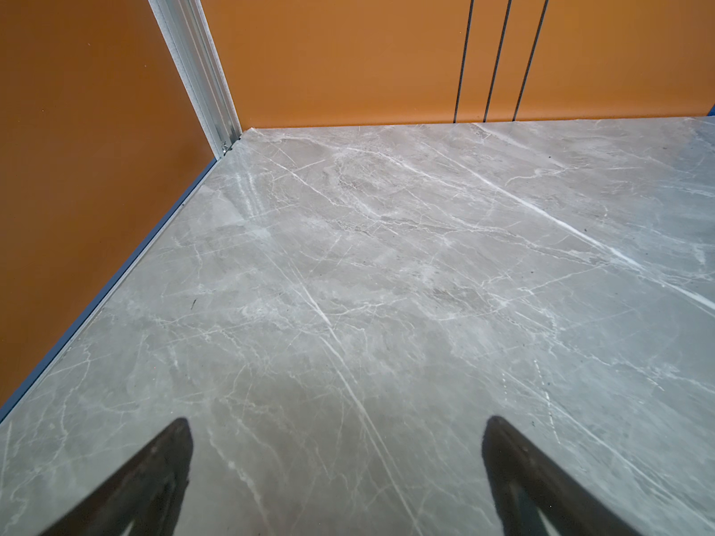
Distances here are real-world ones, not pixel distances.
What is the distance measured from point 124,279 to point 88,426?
0.384 feet

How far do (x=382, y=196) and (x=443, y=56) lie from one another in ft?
0.668

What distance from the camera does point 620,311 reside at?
195mm

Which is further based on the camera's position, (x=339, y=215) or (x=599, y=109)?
(x=599, y=109)

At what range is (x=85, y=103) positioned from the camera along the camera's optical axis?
0.266m

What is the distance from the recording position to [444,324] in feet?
0.650

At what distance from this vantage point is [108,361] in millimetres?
198

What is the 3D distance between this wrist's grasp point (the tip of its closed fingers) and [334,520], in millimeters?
71

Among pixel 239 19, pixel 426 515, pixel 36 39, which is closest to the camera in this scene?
pixel 426 515

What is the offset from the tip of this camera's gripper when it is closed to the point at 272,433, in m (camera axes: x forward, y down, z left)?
(0.067, 0.034, 0.040)

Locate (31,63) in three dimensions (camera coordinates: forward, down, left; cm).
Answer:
(22.4, -15.4, 26.1)

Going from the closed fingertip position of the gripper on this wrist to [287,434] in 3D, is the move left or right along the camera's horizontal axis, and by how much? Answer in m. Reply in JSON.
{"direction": "left", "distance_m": 0.032}

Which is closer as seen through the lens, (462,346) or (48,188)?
(462,346)

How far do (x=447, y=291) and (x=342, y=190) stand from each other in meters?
0.150

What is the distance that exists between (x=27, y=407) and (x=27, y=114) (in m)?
0.208

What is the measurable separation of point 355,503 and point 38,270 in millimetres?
298

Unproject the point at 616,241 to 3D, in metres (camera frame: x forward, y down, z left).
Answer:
(0.232, -0.018, -0.191)

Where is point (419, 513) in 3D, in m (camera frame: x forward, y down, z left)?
(0.137, 0.102, -0.027)

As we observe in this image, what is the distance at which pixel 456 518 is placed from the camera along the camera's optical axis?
0.445 ft

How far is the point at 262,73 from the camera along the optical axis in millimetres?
400

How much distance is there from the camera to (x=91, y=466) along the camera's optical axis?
0.156m

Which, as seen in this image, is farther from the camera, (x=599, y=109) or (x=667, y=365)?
(x=599, y=109)

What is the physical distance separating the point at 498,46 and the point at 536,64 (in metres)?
0.050

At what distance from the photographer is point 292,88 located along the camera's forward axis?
1.340 feet

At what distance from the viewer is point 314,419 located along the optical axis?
16.5 cm

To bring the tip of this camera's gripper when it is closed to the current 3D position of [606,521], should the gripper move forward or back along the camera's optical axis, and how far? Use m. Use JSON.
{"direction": "back", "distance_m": 0.032}

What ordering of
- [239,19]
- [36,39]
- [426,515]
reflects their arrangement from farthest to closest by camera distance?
[239,19] > [36,39] > [426,515]
